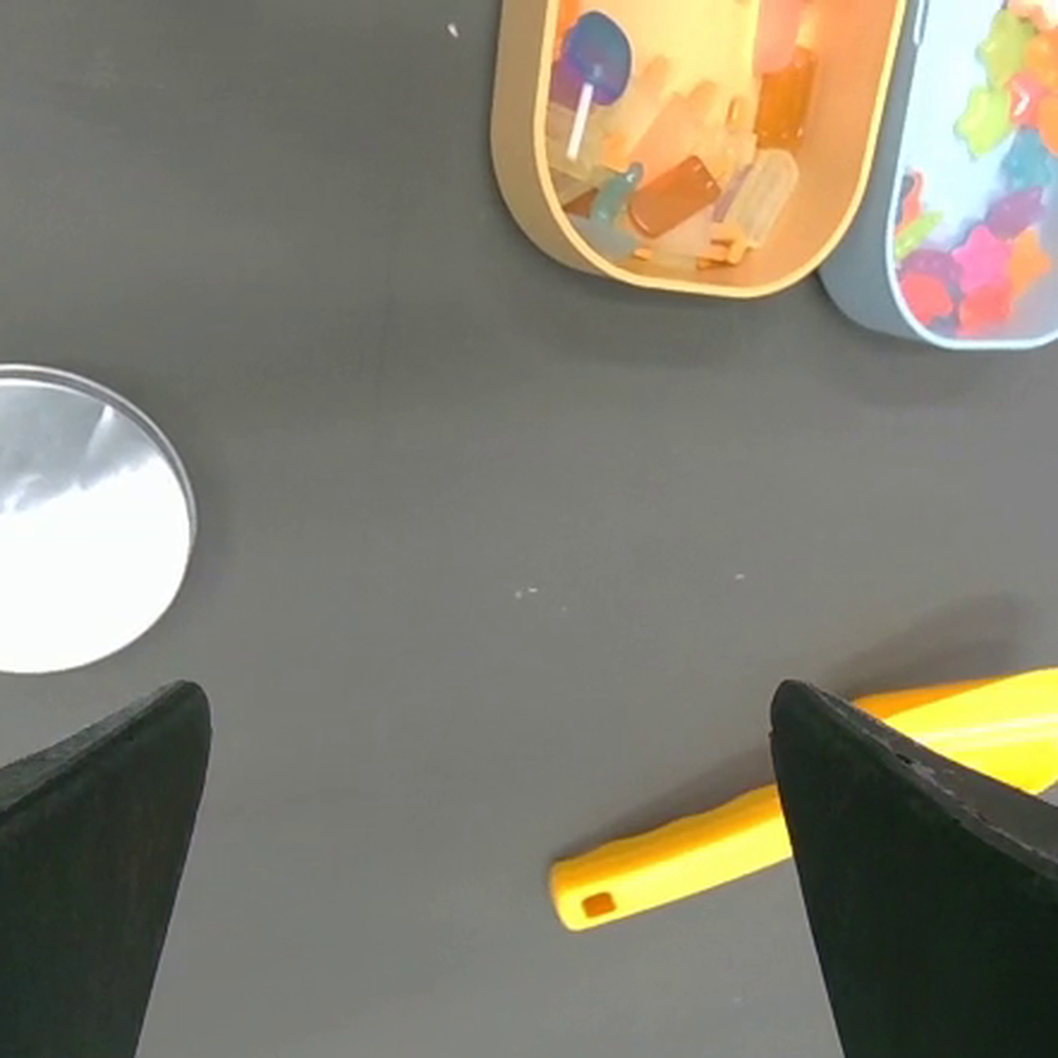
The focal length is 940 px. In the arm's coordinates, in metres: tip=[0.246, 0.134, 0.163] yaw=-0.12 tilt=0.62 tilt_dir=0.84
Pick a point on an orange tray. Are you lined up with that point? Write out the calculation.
Orange tray: pixel (518, 120)
Where the gripper would land, going straight down: (301, 471)
Offset right in the picture ≈ 0.056 m
Offset up in the picture ≈ 0.095 m
Picture right, in the arm's axes = (cos(yaw), sin(yaw)) = (cos(-0.12), sin(-0.12)) = (0.993, -0.120)
Picture up, in the arm's axes = (-sin(yaw), cos(yaw)) = (0.120, 0.993)
Move = offset right × picture right + offset up × picture up = 0.056 × (0.993, -0.120) + 0.095 × (0.120, 0.993) = (0.067, 0.088) m
Target = tip + move = (0.246, 0.134) + (0.067, 0.088) = (0.313, 0.222) m
Length of the move = √(0.067² + 0.088²) = 0.111 m
Lined up (within 0.02 m)? 0.111 ≥ 0.02, so no
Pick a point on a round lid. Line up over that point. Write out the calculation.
Round lid: pixel (22, 515)
Where the gripper would land, going straight down: (301, 471)
Offset right in the picture ≈ -0.075 m
Offset up in the picture ≈ -0.002 m
Picture right, in the arm's axes = (cos(yaw), sin(yaw)) = (cos(-0.12), sin(-0.12)) = (0.993, -0.120)
Picture up, in the arm's axes = (-sin(yaw), cos(yaw)) = (0.120, 0.993)
Move = offset right × picture right + offset up × picture up = -0.075 × (0.993, -0.120) + (-0.002) × (0.120, 0.993) = (-0.075, 0.007) m
Target = tip + move = (0.246, 0.134) + (-0.075, 0.007) = (0.171, 0.141) m
Length of the move = √((-0.075)² + 0.007²) = 0.075 m
Lined up to begin with (within 0.02 m)? 0.075 ≥ 0.02, so no
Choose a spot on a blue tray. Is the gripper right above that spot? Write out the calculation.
Blue tray: pixel (872, 283)
Where the gripper would land, going straight down: (301, 471)
Offset right in the picture ≈ 0.173 m
Offset up in the picture ≈ 0.054 m
Picture right, in the arm's axes = (cos(yaw), sin(yaw)) = (cos(-0.12), sin(-0.12)) = (0.993, -0.120)
Picture up, in the arm's axes = (-sin(yaw), cos(yaw)) = (0.120, 0.993)
Move = offset right × picture right + offset up × picture up = 0.173 × (0.993, -0.120) + 0.054 × (0.120, 0.993) = (0.178, 0.033) m
Target = tip + move = (0.246, 0.134) + (0.178, 0.033) = (0.424, 0.167) m
Length of the move = √(0.178² + 0.033²) = 0.181 m
Lined up (within 0.02 m)? 0.181 ≥ 0.02, so no
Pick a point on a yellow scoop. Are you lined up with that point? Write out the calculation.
Yellow scoop: pixel (692, 858)
Where the gripper would land, going straight down: (301, 471)
Offset right in the picture ≈ 0.134 m
Offset up in the picture ≈ -0.158 m
Picture right, in the arm's axes = (cos(yaw), sin(yaw)) = (cos(-0.12), sin(-0.12)) = (0.993, -0.120)
Picture up, in the arm's axes = (-sin(yaw), cos(yaw)) = (0.120, 0.993)
Move = offset right × picture right + offset up × picture up = 0.134 × (0.993, -0.120) + (-0.158) × (0.120, 0.993) = (0.114, -0.173) m
Target = tip + move = (0.246, 0.134) + (0.114, -0.173) = (0.360, -0.039) m
Length of the move = √(0.114² + (-0.173)²) = 0.207 m
Lined up (within 0.02 m)? 0.207 ≥ 0.02, so no
